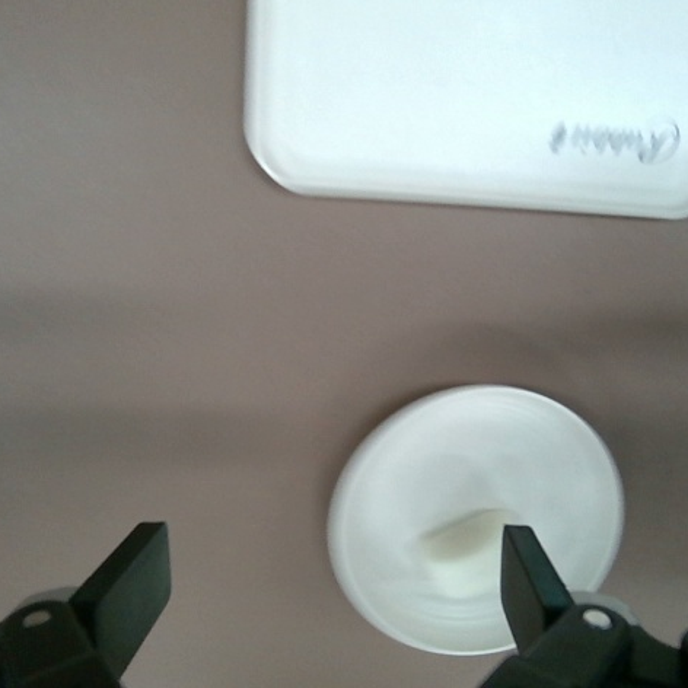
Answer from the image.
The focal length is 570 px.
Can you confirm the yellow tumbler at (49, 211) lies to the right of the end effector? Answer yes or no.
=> This image doesn't seem to have a yellow tumbler in it.
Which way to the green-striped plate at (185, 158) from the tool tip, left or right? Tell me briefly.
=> I don't see the green-striped plate anywhere in the frame.
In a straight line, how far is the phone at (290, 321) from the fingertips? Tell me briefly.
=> I can't find the phone in this picture.
